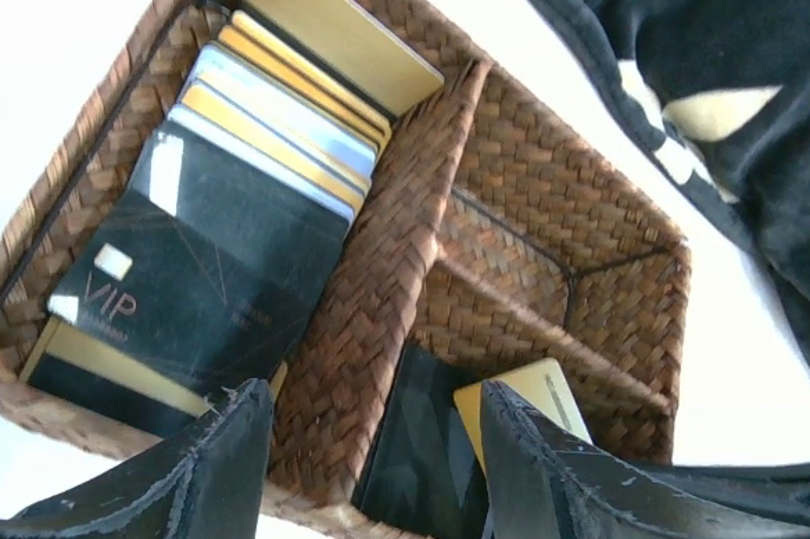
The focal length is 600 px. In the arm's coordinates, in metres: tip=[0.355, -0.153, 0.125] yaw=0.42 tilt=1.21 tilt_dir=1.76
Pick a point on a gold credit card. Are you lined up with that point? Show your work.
Gold credit card: at (314, 13)
Where the gripper would land if lowered vertically: (233, 429)
Error right in the image ≈ 0.003 m
Error up in the image ≈ 0.160 m
Image right, in the arm's axes = (cos(yaw), sin(yaw)) = (cos(0.42), sin(0.42)) = (0.913, 0.408)
Image up, in the arm's axes = (-sin(yaw), cos(yaw)) = (-0.408, 0.913)
Move = error right × image right + error up × image up = 0.003 × (0.913, 0.408) + 0.160 × (-0.408, 0.913) = (-0.063, 0.147) m
New position = tip + move = (0.355, -0.153) + (-0.063, 0.147) = (0.292, -0.006) m
Distance to move = √((-0.063)² + 0.147²) = 0.160 m
Lined up (within 0.02 m)? 0.160 ≥ 0.02, so no
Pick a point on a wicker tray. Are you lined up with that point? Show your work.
Wicker tray: at (513, 262)
Where the gripper would land if lowered vertically: (233, 429)
Error right in the image ≈ 0.156 m
Error up in the image ≈ 0.101 m
Image right, in the arm's axes = (cos(yaw), sin(yaw)) = (cos(0.42), sin(0.42)) = (0.913, 0.408)
Image up, in the arm's axes = (-sin(yaw), cos(yaw)) = (-0.408, 0.913)
Move = error right × image right + error up × image up = 0.156 × (0.913, 0.408) + 0.101 × (-0.408, 0.913) = (0.101, 0.156) m
New position = tip + move = (0.355, -0.153) + (0.101, 0.156) = (0.456, 0.003) m
Distance to move = √(0.101² + 0.156²) = 0.186 m
Lined up (within 0.02 m)? 0.186 ≥ 0.02, so no
